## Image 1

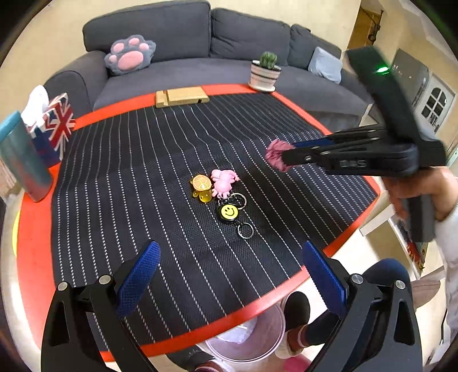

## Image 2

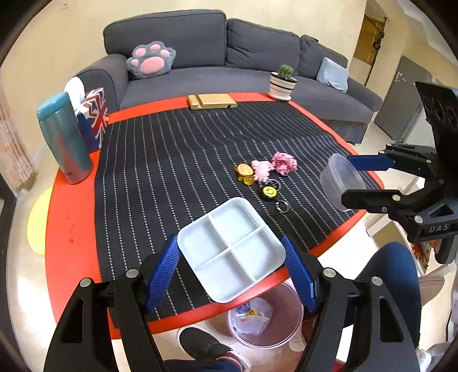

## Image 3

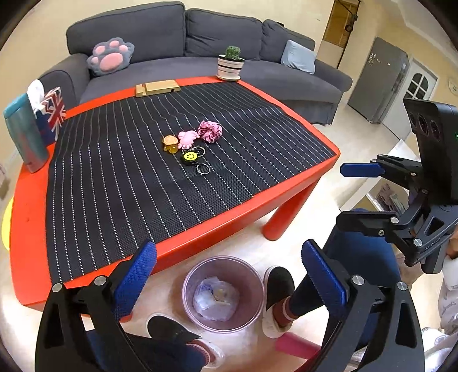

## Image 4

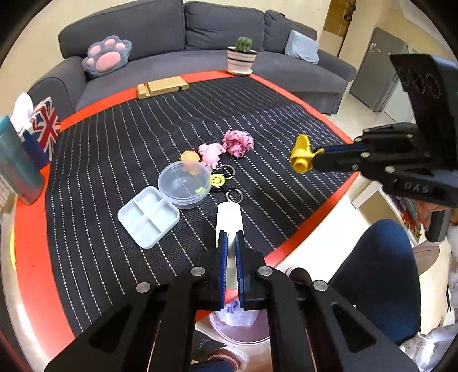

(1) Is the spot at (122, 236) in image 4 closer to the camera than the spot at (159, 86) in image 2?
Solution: Yes.
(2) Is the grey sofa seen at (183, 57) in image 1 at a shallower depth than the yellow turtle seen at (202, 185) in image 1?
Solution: No.
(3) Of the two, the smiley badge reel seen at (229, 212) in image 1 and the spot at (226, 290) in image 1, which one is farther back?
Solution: smiley badge reel seen at (229, 212) in image 1
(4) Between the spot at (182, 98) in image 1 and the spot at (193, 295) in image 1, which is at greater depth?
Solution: spot at (182, 98) in image 1
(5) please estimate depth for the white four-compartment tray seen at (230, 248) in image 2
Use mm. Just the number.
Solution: 109
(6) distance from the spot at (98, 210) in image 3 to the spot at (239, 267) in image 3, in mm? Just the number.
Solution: 393
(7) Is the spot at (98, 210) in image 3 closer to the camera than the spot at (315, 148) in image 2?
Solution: Yes.
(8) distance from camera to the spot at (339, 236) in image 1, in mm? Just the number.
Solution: 218
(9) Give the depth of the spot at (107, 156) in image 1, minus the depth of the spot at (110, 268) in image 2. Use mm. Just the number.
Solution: 81
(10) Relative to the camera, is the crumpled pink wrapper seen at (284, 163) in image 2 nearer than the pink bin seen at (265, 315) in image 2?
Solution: Yes.
